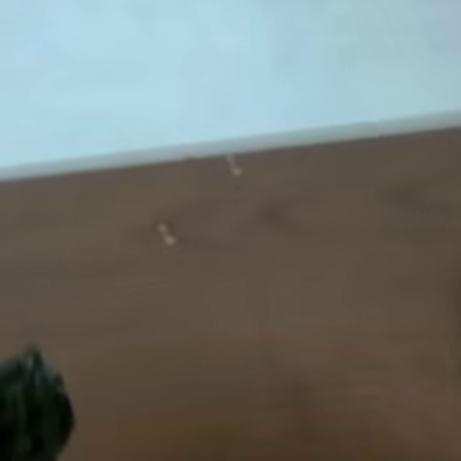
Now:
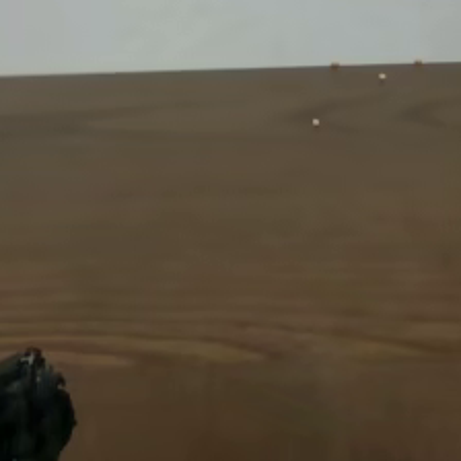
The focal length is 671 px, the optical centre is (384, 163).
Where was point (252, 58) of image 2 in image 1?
[99, 149]
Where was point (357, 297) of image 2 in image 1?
[213, 456]
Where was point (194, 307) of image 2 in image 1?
out of view
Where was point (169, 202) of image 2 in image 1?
hidden
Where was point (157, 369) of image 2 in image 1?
out of view
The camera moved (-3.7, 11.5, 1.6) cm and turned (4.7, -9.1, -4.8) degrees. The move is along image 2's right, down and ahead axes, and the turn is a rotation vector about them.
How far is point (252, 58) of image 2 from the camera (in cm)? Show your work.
Same point in image 1: (99, 149)
Lens distortion: small
Without the rotation = (99, 149) rotated by (-4.7, 9.1, 4.8) degrees = (217, 185)
Parallax in y = 185 - 58 = 127 px
Pixels from centre = 185 - 163 = 22 px
Depth = (focal length * move down - pixels from centre * move ahead) / parallax = (671 * 11.5 - 22 * 1.6) / 127 = (7716.5 - 35.2) / 127 = 7681.3 / 127 = 60.5 cm
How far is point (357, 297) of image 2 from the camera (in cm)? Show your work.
Same point in image 1: (213, 456)
Lens distortion: small
Without the rotation = (213, 456) rotated by (-4.7, 9.1, 4.8) degrees = (292, 503)
Parallax in y = 503 - 297 = 206 px
Pixels from centre = 503 - 163 = 340 px
Depth = (focal length * move down - pixels from centre * move ahead) / parallax = (671 * 11.5 - 340 * 1.6) / 206 = (7716.5 - 544) / 206 = 7172.5 / 206 = 34.8 cm
